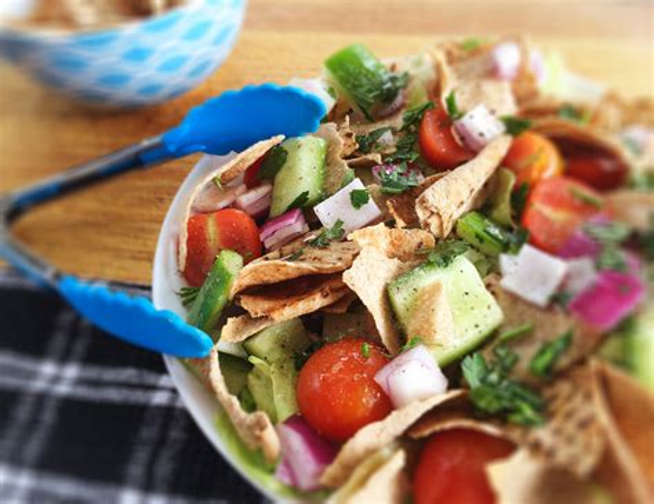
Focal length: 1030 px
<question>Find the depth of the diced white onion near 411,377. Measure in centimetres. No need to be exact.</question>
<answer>28 centimetres</answer>
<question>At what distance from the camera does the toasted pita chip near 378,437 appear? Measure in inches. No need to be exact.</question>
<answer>11 inches</answer>
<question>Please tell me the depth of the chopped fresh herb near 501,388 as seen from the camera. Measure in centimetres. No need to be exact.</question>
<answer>26 centimetres</answer>
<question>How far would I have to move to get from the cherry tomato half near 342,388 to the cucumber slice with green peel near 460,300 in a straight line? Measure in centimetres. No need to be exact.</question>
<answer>4 centimetres</answer>
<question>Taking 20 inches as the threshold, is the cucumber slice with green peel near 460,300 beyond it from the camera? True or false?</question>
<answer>False</answer>
